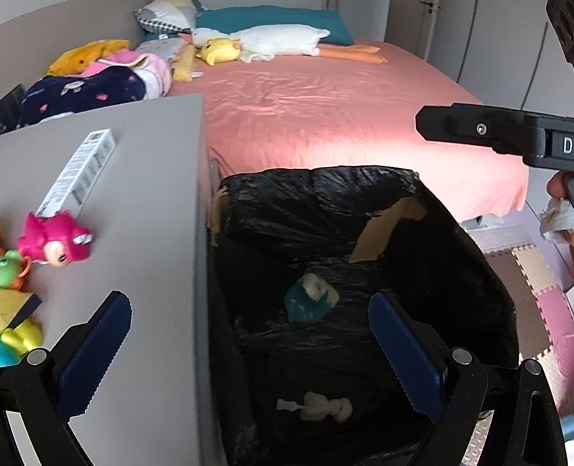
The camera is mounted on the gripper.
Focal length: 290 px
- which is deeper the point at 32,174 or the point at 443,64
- The point at 443,64.
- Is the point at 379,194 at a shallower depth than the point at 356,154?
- Yes.
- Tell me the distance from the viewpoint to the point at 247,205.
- Approx. 0.418 metres.
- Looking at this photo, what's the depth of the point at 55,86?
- Approx. 0.414 metres.
